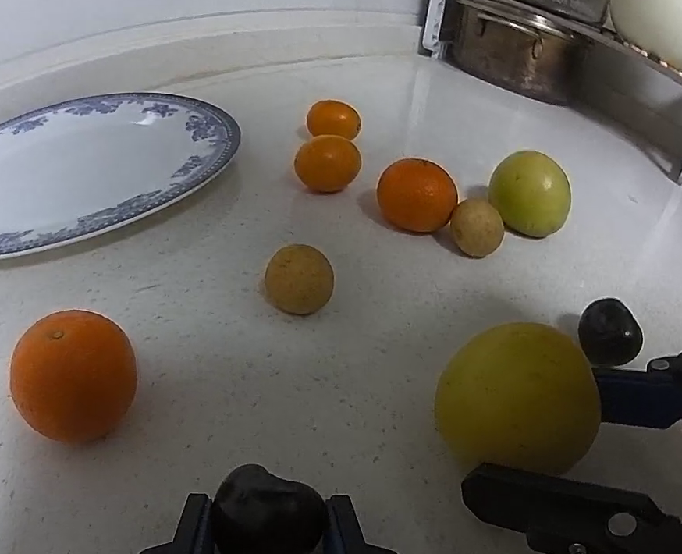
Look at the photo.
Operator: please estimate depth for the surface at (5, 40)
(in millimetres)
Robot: 278 millimetres.
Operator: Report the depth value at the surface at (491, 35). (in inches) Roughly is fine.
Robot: 22 inches.
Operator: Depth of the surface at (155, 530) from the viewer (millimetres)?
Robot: 109 millimetres.
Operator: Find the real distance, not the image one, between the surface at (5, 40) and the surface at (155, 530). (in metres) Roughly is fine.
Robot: 0.38 metres.
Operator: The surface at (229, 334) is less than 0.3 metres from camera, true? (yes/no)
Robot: Yes.
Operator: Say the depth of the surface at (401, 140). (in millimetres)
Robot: 347 millimetres.
